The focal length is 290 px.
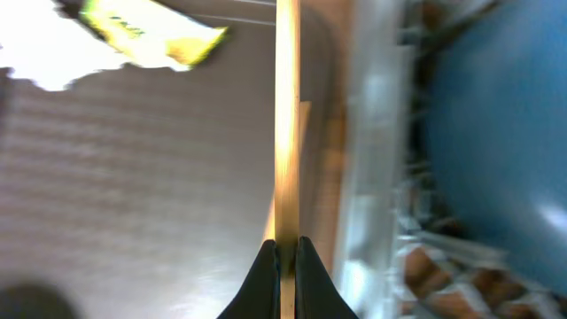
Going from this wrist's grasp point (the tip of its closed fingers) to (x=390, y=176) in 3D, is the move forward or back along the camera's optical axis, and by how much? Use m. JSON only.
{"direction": "forward", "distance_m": 0.061}

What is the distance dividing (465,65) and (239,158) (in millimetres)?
175

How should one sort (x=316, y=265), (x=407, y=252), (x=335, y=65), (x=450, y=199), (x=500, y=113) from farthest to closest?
1. (x=335, y=65)
2. (x=407, y=252)
3. (x=450, y=199)
4. (x=500, y=113)
5. (x=316, y=265)

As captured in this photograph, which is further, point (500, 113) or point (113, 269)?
point (113, 269)

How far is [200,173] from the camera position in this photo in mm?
248

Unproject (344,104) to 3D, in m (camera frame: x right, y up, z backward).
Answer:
(0.055, 0.047, -0.250)

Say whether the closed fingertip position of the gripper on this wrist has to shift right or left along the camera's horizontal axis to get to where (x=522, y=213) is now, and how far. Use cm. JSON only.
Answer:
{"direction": "right", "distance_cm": 12.8}

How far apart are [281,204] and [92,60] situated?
0.865 ft

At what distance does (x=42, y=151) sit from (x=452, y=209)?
33.2 cm

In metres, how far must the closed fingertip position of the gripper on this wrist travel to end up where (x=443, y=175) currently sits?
0.134

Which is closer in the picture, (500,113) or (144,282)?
(500,113)

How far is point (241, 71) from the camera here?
0.259 m

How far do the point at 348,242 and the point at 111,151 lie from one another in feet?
0.702

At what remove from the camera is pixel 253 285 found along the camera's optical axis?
6.7cm

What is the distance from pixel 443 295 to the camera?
224 mm

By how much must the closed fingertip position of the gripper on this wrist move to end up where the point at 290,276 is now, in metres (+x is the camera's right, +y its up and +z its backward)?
(0.003, 0.001, 0.011)

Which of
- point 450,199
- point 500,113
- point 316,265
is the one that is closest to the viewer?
point 316,265

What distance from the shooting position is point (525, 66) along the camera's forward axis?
14.9 centimetres

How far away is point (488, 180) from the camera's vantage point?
15.8 centimetres

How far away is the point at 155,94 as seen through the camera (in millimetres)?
258

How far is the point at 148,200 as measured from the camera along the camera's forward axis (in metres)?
0.246

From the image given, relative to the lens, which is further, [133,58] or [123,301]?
[133,58]

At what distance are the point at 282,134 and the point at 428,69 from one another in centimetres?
18.9

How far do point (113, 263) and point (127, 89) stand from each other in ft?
0.499

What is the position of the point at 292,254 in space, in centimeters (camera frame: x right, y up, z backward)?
(0.4, -2.9, -8.5)

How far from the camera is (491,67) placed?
0.157m

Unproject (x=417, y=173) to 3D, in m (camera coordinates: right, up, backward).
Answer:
(0.107, -0.012, -0.224)
